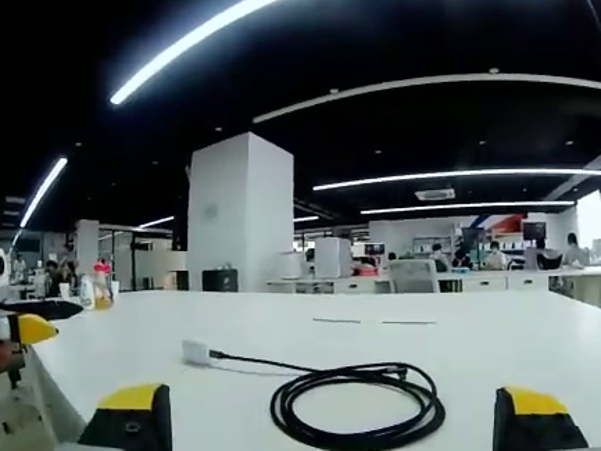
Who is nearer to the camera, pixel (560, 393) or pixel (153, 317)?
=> pixel (560, 393)
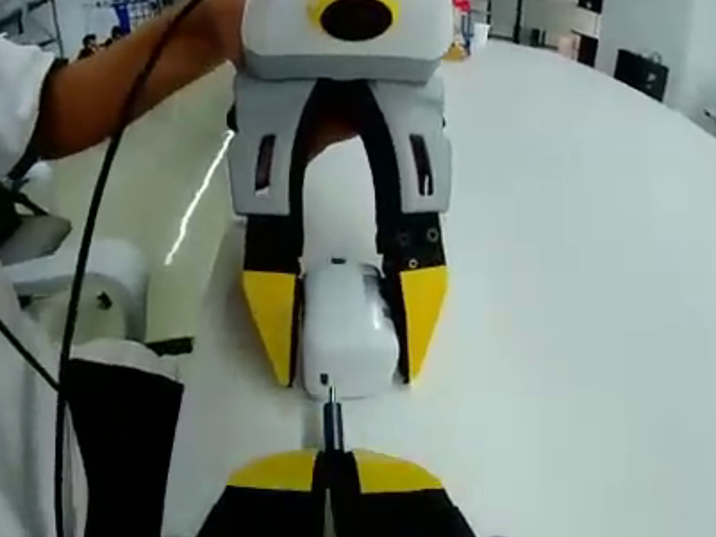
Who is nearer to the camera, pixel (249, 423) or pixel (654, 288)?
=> pixel (249, 423)
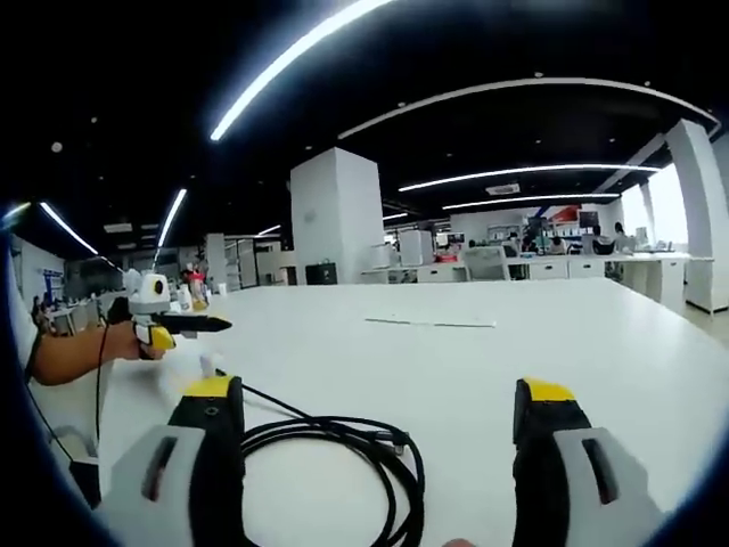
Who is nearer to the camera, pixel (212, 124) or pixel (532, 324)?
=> pixel (532, 324)
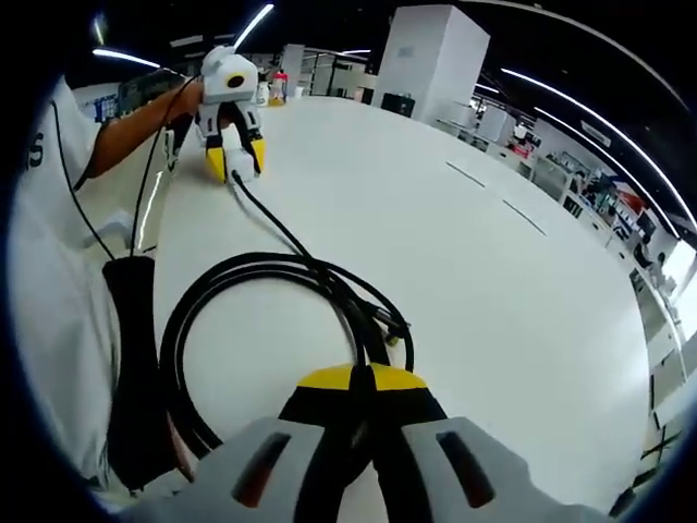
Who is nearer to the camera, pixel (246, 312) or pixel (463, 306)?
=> pixel (246, 312)
